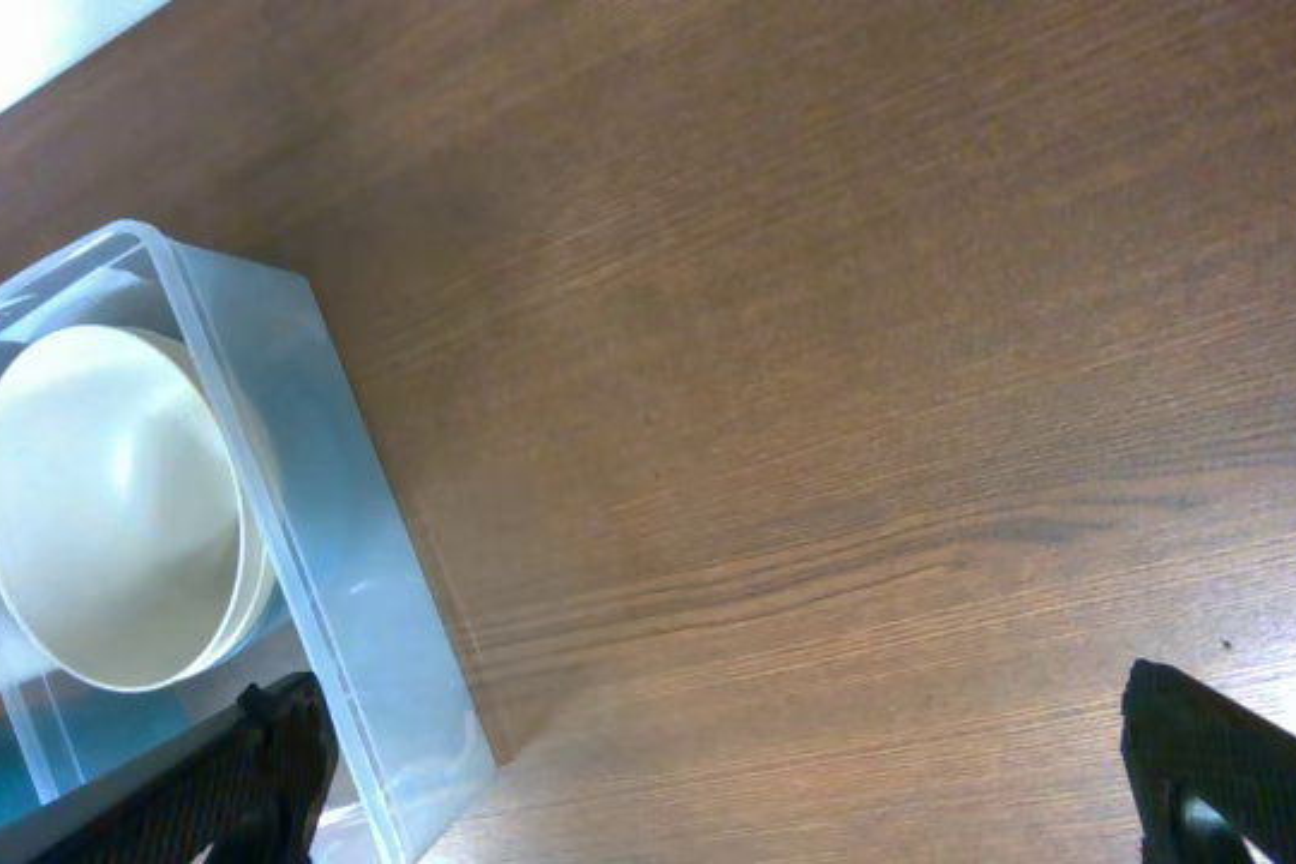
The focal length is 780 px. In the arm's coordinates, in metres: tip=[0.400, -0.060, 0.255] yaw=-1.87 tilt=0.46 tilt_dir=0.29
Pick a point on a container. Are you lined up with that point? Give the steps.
Container: pixel (128, 279)
Spot straight below the gripper: (866, 481)
Error right in the image ≈ -0.323 m
Error up in the image ≈ 0.089 m
Image right, in the arm's axes = (cos(yaw), sin(yaw)) = (cos(-1.87), sin(-1.87)) = (-0.295, -0.956)
Image up, in the arm's axes = (-sin(yaw), cos(yaw)) = (0.956, -0.295)
Move = error right * image right + error up * image up = -0.323 * (-0.295, -0.956) + 0.089 * (0.956, -0.295) = (0.180, 0.283) m
Target = tip + move = (0.400, -0.060) + (0.180, 0.283) = (0.580, 0.223) m
Length of the move = sqrt(0.180^2 + 0.283^2) = 0.335 m
Lined up (within 0.02 m)? 0.335 >= 0.02, so no
